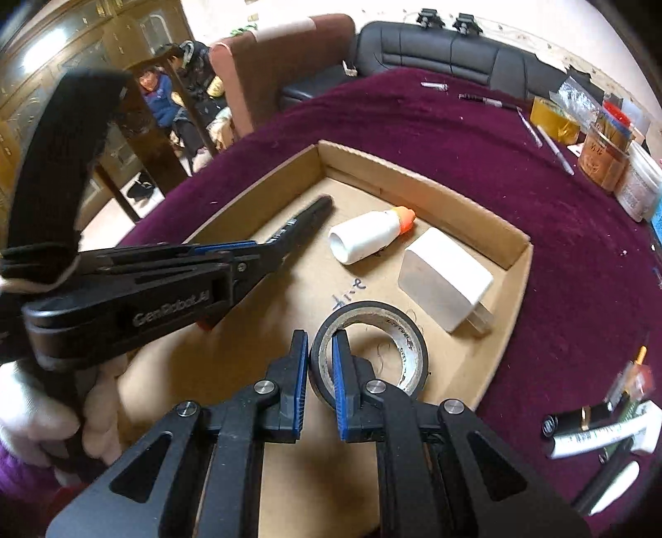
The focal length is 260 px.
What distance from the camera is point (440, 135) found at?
261 millimetres

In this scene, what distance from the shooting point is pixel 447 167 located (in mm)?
226

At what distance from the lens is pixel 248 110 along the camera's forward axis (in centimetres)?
103.7

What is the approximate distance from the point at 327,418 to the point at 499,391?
10.8cm

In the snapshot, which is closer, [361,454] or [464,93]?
[361,454]

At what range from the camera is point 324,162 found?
0.23 metres

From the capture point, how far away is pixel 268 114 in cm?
113.1

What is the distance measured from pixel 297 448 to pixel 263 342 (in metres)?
0.07

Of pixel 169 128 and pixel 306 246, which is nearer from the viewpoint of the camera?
pixel 306 246

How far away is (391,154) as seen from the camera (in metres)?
0.25

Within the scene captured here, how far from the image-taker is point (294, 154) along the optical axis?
272 mm

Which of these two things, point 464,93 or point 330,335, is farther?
point 464,93

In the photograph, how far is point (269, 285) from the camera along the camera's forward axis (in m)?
0.18

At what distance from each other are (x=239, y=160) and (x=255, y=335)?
0.23 metres

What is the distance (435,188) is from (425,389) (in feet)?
0.44

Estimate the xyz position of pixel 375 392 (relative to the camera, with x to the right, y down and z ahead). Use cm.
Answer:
(1.8, 3.9, 7.3)

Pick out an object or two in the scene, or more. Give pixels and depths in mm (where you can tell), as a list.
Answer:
- black tape roll [373,308]: 126 mm
- black sofa [434,54]
- marker [310,216]: 197 mm
- lipstick [568,421]

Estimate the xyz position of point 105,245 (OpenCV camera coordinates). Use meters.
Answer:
(-1.781, -0.214, 1.571)
